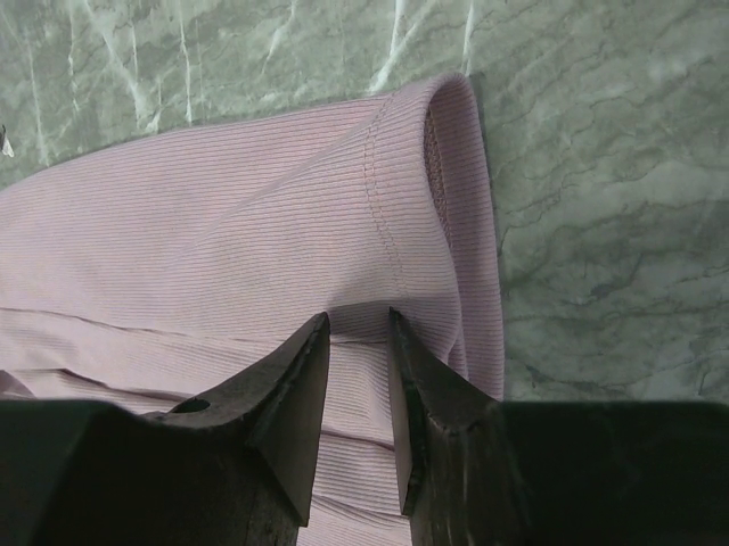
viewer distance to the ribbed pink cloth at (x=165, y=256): 0.179 m
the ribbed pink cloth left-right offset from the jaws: 0.078 m to the left
